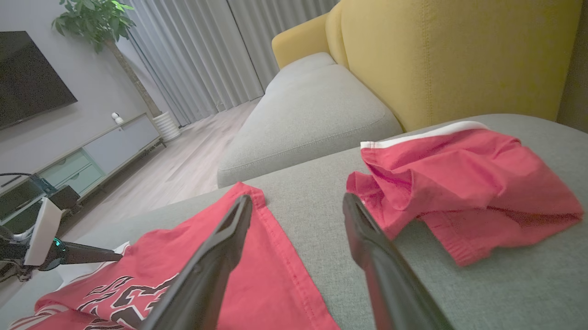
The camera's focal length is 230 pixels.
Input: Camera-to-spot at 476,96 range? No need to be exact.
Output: That's 45 cm.
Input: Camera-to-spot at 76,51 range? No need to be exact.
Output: That's 243 cm.
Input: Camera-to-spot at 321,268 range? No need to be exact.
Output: That's 22 cm.
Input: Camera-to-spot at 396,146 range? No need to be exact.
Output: That's 27 cm.
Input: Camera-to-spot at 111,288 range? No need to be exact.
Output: That's 29 cm.
